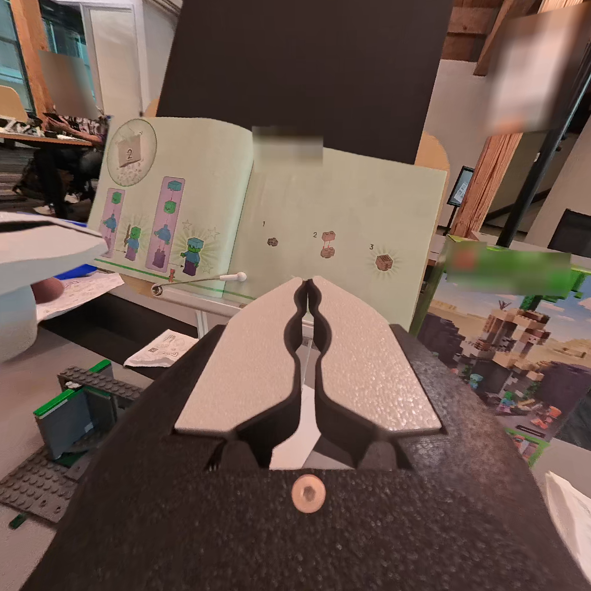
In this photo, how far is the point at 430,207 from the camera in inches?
10.66

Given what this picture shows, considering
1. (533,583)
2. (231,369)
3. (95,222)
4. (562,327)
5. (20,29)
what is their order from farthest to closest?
(20,29), (95,222), (562,327), (231,369), (533,583)

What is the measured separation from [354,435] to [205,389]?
0.131ft

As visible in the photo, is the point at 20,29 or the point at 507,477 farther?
the point at 20,29

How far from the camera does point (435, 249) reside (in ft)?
5.283

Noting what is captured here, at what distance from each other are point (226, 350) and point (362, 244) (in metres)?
0.224

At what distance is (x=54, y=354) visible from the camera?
0.433 meters

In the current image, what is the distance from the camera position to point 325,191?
28.6cm

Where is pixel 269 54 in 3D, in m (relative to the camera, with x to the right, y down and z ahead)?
(-0.026, -0.252, 0.297)

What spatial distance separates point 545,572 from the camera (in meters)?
0.041

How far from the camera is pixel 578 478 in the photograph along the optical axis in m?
0.356

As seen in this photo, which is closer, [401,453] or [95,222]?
[401,453]

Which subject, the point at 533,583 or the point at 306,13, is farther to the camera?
the point at 306,13

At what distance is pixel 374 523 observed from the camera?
0.045 meters

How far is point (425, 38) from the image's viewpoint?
0.275 metres

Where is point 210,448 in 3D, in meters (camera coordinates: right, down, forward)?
(-0.018, 0.033, 0.061)

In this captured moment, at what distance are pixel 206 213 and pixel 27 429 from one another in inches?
12.49

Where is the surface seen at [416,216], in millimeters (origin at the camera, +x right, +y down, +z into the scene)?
(121, -78, 272)

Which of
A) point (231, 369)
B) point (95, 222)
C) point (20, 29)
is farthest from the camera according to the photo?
point (20, 29)

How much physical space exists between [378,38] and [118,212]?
0.332 m

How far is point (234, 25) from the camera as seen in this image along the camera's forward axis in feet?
0.997

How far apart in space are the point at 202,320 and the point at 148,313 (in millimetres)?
256

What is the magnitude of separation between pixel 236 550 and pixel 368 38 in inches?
15.46
